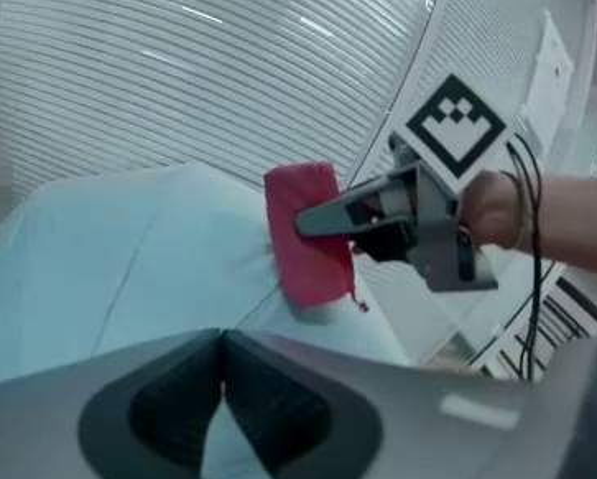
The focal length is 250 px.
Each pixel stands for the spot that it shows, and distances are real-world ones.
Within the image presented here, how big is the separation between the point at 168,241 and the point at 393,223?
244mm

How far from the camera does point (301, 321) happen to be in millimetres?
298

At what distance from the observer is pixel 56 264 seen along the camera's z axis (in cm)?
20.2

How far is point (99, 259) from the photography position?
0.227 m

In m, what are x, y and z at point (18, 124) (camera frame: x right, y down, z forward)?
(-0.727, -0.302, 0.338)

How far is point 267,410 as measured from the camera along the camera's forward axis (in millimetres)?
84

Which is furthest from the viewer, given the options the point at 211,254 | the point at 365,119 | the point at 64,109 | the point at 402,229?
the point at 365,119

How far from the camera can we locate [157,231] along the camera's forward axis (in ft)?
0.903

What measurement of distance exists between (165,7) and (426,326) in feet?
5.474

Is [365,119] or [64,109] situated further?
[365,119]

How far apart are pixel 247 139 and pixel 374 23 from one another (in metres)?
0.453

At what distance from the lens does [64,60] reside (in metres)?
0.320

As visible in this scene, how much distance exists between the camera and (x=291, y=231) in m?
0.254

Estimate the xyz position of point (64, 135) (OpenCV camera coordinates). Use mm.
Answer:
(-587, -264, 413)

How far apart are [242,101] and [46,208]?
485 millimetres

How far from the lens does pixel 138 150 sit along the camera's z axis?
509 mm

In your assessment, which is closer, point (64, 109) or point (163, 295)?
point (163, 295)

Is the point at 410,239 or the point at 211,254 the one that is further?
the point at 211,254

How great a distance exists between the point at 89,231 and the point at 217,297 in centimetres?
19.0

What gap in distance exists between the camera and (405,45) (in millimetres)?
574

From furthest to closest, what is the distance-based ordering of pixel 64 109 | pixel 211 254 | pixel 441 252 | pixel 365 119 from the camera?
pixel 365 119, pixel 64 109, pixel 211 254, pixel 441 252

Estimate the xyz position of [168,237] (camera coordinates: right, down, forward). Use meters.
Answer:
(-0.158, 0.001, 0.277)

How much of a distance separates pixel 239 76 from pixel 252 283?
48.8 cm
